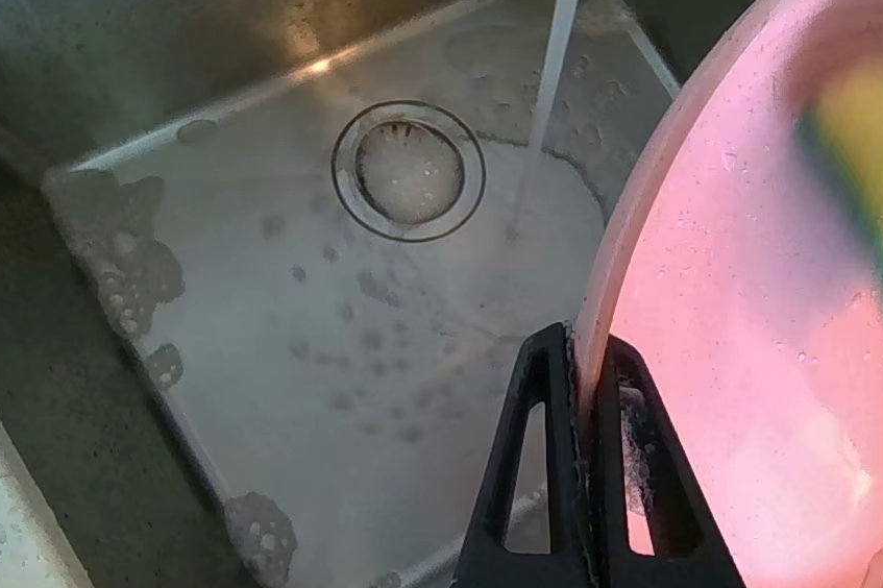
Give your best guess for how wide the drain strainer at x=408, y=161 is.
4.6 inches

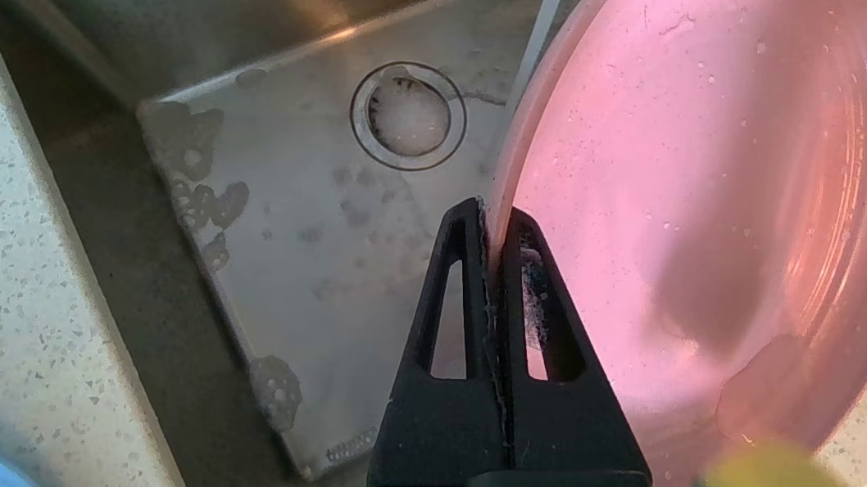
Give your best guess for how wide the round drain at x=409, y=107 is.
4.6 inches

